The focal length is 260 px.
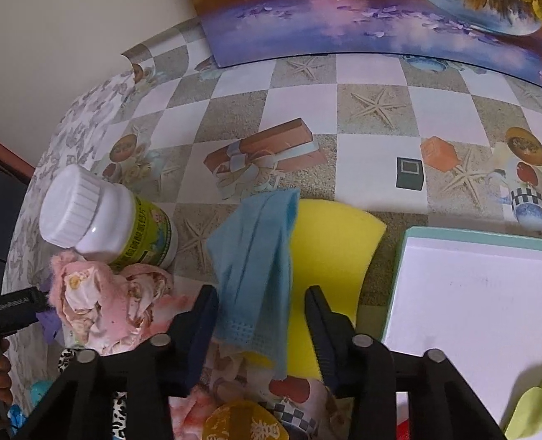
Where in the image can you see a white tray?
(484, 297)

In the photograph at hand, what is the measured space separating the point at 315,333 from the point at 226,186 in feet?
0.47

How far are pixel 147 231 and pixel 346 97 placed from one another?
192 mm

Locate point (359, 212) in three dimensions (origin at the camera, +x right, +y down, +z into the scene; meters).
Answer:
(0.047, -0.004, 0.133)

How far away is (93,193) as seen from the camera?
0.388ft

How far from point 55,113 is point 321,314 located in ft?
2.84

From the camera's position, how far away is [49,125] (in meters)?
0.58

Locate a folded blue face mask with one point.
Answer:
[254,239]

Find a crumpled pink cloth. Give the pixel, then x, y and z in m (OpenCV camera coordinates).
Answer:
(103, 306), at (-0.096, 0.050, 0.120)

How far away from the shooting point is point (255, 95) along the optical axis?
0.23m

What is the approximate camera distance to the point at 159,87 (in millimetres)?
301

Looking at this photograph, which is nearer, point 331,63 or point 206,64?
point 331,63

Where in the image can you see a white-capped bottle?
[107, 218]

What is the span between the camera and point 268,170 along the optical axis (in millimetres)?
195

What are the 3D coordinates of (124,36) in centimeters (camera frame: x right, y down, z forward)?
(-25.6, -33.2, 31.6)

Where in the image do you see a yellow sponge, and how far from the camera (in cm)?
[333, 239], 12.5 cm

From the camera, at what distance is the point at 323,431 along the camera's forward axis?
4.68 inches

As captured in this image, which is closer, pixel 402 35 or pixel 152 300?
pixel 152 300

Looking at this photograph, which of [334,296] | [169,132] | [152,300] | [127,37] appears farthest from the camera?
[127,37]

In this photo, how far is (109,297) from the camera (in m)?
0.12

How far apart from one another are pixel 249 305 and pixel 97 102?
496mm

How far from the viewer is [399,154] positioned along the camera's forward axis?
0.17 metres
